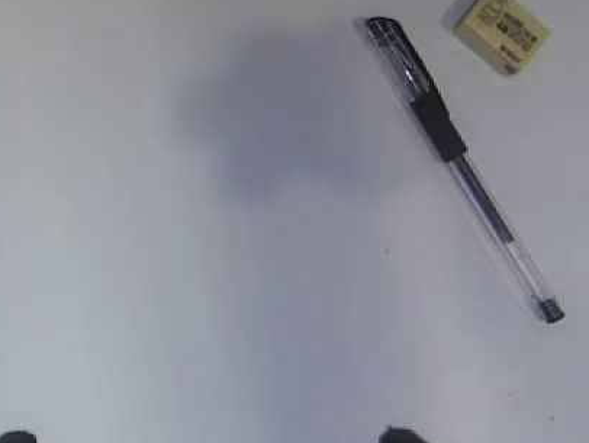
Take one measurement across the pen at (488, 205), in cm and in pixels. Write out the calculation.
Physical span ≈ 15.0 cm
Edges: (376, 18), (557, 321)
Apparent span = √((557 - 376)² + (321 - 18)²) = 353 px
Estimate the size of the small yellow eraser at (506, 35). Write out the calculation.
Physical span ≈ 3.2 cm
Edges: (473, 7), (532, 57)
Apparent span = √((532 - 473)² + (57 - 7)²) = 77 px
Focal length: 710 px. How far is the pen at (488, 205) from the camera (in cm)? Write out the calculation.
Distance = focal length × physical span / apparent span = 710 × 15.0 / 353 = 30.2 cm
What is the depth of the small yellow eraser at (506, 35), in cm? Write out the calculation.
Distance = focal length × physical span / apparent span = 710 × 3.2 / 77 = 29.5 cm
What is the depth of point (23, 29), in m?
0.293
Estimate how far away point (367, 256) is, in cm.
30.7
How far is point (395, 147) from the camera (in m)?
0.307
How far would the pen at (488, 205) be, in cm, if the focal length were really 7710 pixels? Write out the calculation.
Distance = focal length × physical span / apparent span = 7710 × 15.0 / 353 = 327.6 cm
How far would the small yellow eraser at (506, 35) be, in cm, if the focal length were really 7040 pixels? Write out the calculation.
Distance = focal length × physical span / apparent span = 7040 × 3.2 / 77 = 292.6 cm
